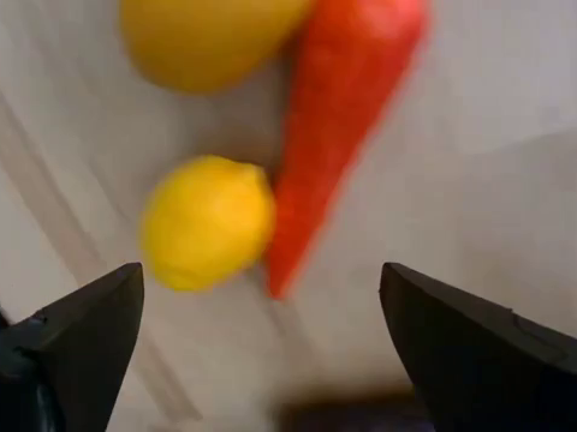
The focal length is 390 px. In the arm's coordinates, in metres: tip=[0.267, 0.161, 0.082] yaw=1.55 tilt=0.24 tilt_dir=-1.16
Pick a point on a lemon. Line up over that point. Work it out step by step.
Lemon: at (206, 222)
Spot straight below the gripper: (292, 186)
Gap right in the picture: about -0.034 m
Gap up in the picture: about -0.012 m
Picture right, in the arm's axes = (cos(yaw), sin(yaw)) = (cos(1.55), sin(1.55)) = (0.021, 1.000)
Picture up, in the arm's axes = (-sin(yaw), cos(yaw)) = (-1.000, 0.021)
Move = gap right * picture right + gap up * picture up = -0.034 * (0.021, 1.000) + (-0.012) * (-1.000, 0.021) = (0.011, -0.034) m
Goal = tip + move = (0.267, 0.161) + (0.011, -0.034) = (0.278, 0.127) m
Distance to move = sqrt(0.011^2 + (-0.034)^2) = 0.036 m
Lined up to begin with (within 0.02 m)? 0.036 >= 0.02, so no
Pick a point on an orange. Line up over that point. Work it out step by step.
Orange: at (202, 39)
Spot straight below the gripper: (292, 186)
Gap right in the picture: about -0.030 m
Gap up in the picture: about 0.060 m
Picture right, in the arm's axes = (cos(yaw), sin(yaw)) = (cos(1.55), sin(1.55)) = (0.021, 1.000)
Picture up, in the arm's axes = (-sin(yaw), cos(yaw)) = (-1.000, 0.021)
Move = gap right * picture right + gap up * picture up = -0.030 * (0.021, 1.000) + 0.060 * (-1.000, 0.021) = (-0.061, -0.029) m
Goal = tip + move = (0.267, 0.161) + (-0.061, -0.029) = (0.206, 0.132) m
Distance to move = sqrt((-0.061)^2 + (-0.029)^2) = 0.068 m
Lined up to begin with (within 0.02 m)? 0.068 >= 0.02, so no
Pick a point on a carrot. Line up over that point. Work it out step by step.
Carrot: at (340, 120)
Spot straight below the gripper: (292, 186)
Gap right in the picture: about 0.017 m
Gap up in the picture: about 0.031 m
Picture right, in the arm's axes = (cos(yaw), sin(yaw)) = (cos(1.55), sin(1.55)) = (0.021, 1.000)
Picture up, in the arm's axes = (-sin(yaw), cos(yaw)) = (-1.000, 0.021)
Move = gap right * picture right + gap up * picture up = 0.017 * (0.021, 1.000) + 0.031 * (-1.000, 0.021) = (-0.031, 0.018) m
Goal = tip + move = (0.267, 0.161) + (-0.031, 0.018) = (0.236, 0.179) m
Distance to move = sqrt((-0.031)^2 + 0.018^2) = 0.036 m
Lined up to begin with (within 0.02 m)? 0.036 >= 0.02, so no
